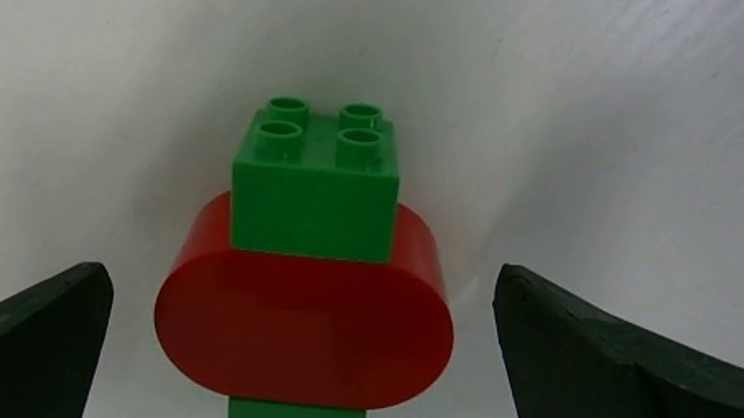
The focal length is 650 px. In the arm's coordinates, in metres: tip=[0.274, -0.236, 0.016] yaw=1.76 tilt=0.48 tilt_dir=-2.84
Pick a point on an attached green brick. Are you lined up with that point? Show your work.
Attached green brick: pixel (313, 176)
Spot straight below the gripper: (298, 277)
Offset right in the picture ≈ 0.005 m
Offset up in the picture ≈ 0.032 m
Picture right, in the arm's axes = (cos(yaw), sin(yaw)) = (cos(1.76), sin(1.76)) = (-0.188, 0.982)
Picture up, in the arm's axes = (-sin(yaw), cos(yaw)) = (-0.982, -0.188)
Move = offset right * picture right + offset up * picture up = 0.005 * (-0.188, 0.982) + 0.032 * (-0.982, -0.188) = (-0.032, -0.001) m
New position = tip + move = (0.274, -0.236) + (-0.032, -0.001) = (0.242, -0.237) m
Length of the move = sqrt((-0.032)^2 + (-0.001)^2) = 0.032 m
Lined up (within 0.02 m)? 0.032 >= 0.02, so no
